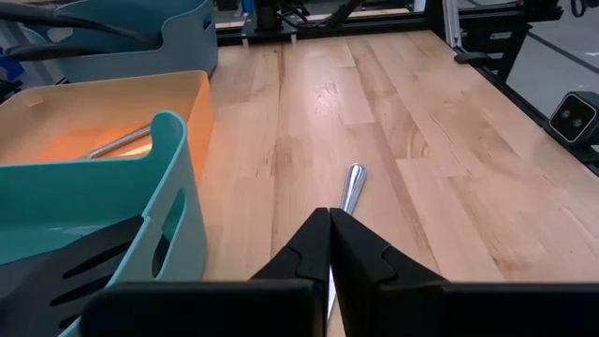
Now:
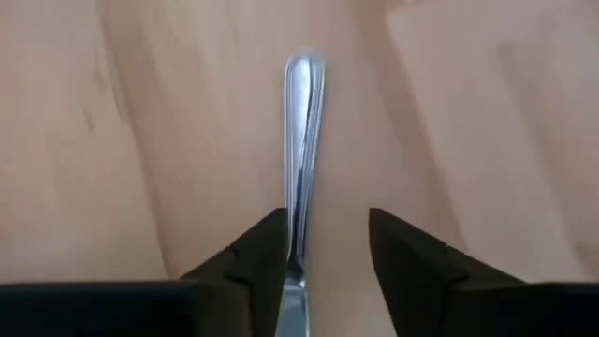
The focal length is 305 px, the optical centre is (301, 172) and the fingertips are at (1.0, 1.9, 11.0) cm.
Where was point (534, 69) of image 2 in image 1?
[466, 190]
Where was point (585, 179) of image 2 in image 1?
[495, 233]
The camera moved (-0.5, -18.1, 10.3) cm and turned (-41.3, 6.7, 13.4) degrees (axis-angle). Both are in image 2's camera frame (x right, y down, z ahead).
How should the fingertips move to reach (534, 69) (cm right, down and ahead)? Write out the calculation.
Match in image 1: (466, 190)
Lens distortion: small
Corrected for the turn = (466, 190) rotated by (41.3, -6.7, -13.4) degrees = (434, -108)
Disparity in y = -108 - 69 = -177 px
Pixels from centre = -108 - 172 = -280 px
Depth = (focal length · move down - pixels from centre · move ahead) / disparity = (305 · (-18.1) - (-280) · 10.3) / (-177) = (-5520.5 - (-2884)) / (-177) = -2636.5 / (-177) = 14.9 cm
Right of the camera ≈ 11.6 cm
Down from the camera ≈ -5.1 cm
From the fingertips = (right, down, depth) - fingertips = (11.6, -5.1, 14.9) - (1.0, 1.9, 11.0) = (10.6, -7.0, 3.9) cm
Would the fingertips close on that exact spot? no
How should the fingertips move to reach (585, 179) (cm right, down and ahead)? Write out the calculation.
Match in image 1: (495, 233)
Lens distortion: small
Corrected for the turn = (495, 233) rotated by (41.3, -6.7, -13.4) degrees = (459, -51)
Disparity in y = -51 - 179 = -230 px
Pixels from centre = -51 - 172 = -223 px
Depth = (focal length · move down - pixels from centre · move ahead) / disparity = (305 · (-18.1) - (-223) · 10.3) / (-230) = (-5520.5 - (-2296.9)) / (-230) = -3223.6 / (-230) = 14.0 cm
Right of the camera ≈ 13.2 cm
Down from the camera ≈ 0.3 cm
From the fingertips = (right, down, depth) - fingertips = (13.2, 0.3, 14.0) - (1.0, 1.9, 11.0) = (12.2, -1.6, 3.0) cm
Would the fingertips close on that exact spot? no
